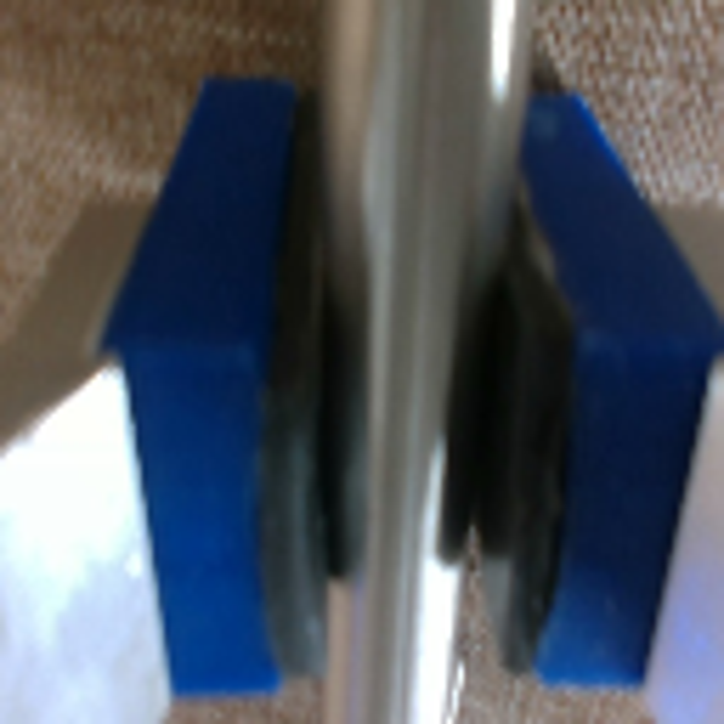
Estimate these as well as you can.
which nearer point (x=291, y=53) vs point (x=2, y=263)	Point (x=291, y=53).
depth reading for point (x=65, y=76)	16.6 centimetres.
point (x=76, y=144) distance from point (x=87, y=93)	1.1 centimetres.
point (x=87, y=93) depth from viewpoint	16.7 centimetres.
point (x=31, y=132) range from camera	17.4 centimetres.
